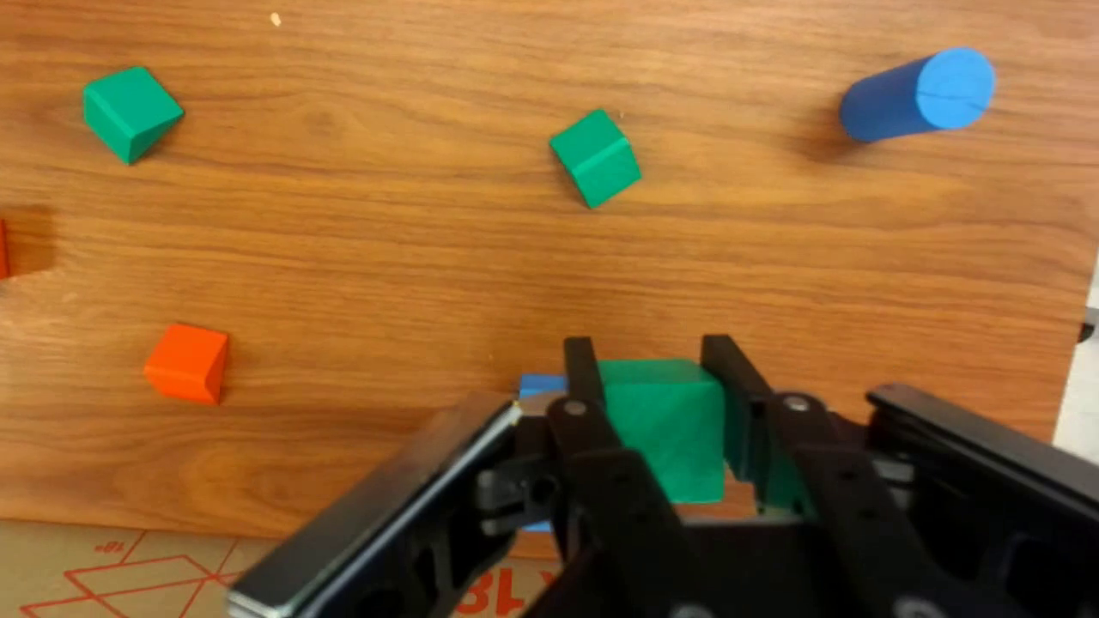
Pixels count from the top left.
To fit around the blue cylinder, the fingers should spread 0.028 m.
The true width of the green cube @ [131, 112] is 0.037 m.
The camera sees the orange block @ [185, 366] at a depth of 0.312 m.
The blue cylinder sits 0.243 m from the camera.
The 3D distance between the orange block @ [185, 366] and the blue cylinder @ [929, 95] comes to 0.352 m.
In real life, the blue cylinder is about 0.065 m long.
